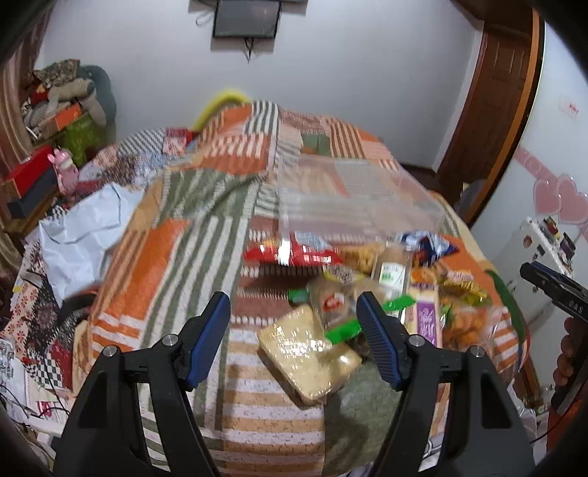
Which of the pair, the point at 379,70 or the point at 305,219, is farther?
the point at 379,70

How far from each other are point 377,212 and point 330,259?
4.85 inches

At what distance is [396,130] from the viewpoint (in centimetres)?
173.7

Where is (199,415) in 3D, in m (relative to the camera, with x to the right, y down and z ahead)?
(-0.081, 0.151, 0.134)

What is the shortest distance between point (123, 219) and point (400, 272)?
63.3 cm

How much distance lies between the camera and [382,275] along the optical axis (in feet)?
0.688

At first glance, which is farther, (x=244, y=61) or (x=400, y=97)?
(x=400, y=97)

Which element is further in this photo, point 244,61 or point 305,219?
point 244,61

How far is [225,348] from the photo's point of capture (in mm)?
183

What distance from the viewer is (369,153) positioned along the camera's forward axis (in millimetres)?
709

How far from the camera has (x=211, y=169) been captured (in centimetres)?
38.7

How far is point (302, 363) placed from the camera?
0.148 metres

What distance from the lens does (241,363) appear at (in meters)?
0.174

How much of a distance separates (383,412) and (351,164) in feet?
1.302

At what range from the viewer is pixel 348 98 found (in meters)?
1.463

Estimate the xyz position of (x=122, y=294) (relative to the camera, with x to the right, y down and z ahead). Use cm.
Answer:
(-24.5, 8.1, 24.4)

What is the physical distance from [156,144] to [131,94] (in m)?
0.812

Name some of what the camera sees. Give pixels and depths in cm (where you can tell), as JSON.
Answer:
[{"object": "wrapped bread slice", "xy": [307, 354], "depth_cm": 15.4}, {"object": "white plastic sheet", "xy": [76, 235]}, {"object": "pink toy", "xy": [62, 172]}, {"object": "clear plastic bin", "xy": [345, 198]}, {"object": "red snack bag", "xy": [290, 251], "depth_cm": 21.4}, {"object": "patchwork bedspread", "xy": [172, 239], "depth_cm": 29.0}]
